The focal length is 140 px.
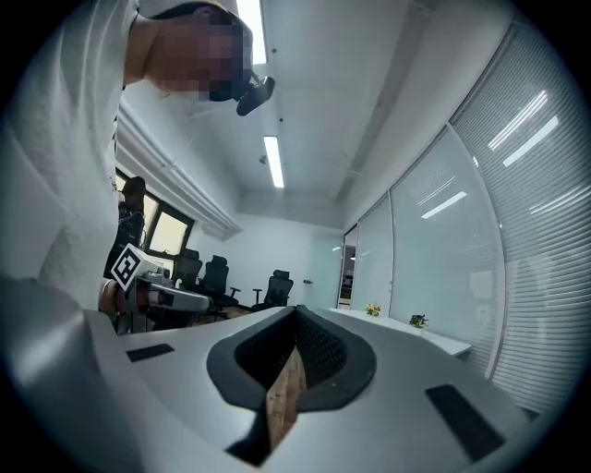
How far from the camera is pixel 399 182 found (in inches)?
54.07

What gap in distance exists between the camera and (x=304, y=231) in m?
3.471

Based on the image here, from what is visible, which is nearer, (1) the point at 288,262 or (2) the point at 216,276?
(2) the point at 216,276

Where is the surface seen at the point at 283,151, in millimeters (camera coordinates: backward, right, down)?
(-2484, -252, -1718)

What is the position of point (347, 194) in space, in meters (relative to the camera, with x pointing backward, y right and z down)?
(-3.491, 1.348, -1.162)

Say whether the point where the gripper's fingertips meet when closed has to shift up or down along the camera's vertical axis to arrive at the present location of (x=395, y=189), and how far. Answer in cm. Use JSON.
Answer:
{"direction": "up", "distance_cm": 64.7}

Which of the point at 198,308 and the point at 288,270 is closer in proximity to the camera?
the point at 198,308

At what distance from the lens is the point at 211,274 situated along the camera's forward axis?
2.152 m

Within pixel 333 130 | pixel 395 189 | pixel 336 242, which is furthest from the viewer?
pixel 336 242

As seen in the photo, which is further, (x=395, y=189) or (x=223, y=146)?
(x=223, y=146)

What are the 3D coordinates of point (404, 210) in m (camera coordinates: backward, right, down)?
(-1.255, 1.149, -0.299)

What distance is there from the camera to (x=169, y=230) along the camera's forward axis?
6.800 ft

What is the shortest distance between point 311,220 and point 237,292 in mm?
2543

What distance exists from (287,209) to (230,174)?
169.3cm

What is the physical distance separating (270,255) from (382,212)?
2.523 m

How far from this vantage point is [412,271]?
1039 millimetres

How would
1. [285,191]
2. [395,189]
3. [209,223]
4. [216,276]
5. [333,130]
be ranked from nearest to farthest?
[395,189], [333,130], [216,276], [209,223], [285,191]

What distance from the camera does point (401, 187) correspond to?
1.339 meters

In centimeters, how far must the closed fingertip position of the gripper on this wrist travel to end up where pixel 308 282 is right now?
311.6

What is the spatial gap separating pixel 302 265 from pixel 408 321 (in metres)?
2.464

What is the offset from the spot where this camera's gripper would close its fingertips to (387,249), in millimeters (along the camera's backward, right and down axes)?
(-1404, 1098, 86)

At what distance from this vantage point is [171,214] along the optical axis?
6.657ft

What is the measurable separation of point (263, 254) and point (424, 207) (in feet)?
10.179

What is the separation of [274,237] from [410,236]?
281.8 cm

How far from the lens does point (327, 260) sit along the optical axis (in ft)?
10.660

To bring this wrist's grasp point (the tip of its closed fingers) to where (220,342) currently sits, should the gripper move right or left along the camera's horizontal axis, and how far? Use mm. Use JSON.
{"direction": "left", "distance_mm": 30}

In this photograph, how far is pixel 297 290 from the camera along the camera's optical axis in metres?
3.067
